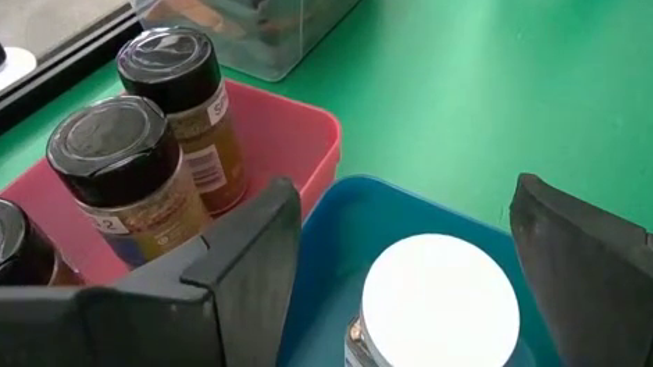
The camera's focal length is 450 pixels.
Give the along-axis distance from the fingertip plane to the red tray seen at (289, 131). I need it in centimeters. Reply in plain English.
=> The remaining forward travel before the fingers are even with the red tray seen at (289, 131) is 14.2 cm.
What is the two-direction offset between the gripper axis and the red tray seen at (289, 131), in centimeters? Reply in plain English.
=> The alignment correction needed for the red tray seen at (289, 131) in the end effector's frame is 5.2 cm left and 3.8 cm down.
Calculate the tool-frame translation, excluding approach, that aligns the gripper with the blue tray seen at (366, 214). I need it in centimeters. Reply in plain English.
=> Aligning the claw with the blue tray seen at (366, 214) in gripper coordinates takes 0.9 cm left and 6.3 cm down.
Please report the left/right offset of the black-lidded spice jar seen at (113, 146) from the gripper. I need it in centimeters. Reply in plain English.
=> Relative to the jaws, the side-to-side position of the black-lidded spice jar seen at (113, 146) is 10.5 cm left.
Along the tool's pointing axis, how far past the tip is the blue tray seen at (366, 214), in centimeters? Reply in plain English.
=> Moving straight along its axis, the tool tip reaches the level of the blue tray seen at (366, 214) after 9.4 cm.
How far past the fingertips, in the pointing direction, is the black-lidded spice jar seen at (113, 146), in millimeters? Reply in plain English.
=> Measured along the approach axis, the fingertips are short of the black-lidded spice jar seen at (113, 146) by 60 mm.
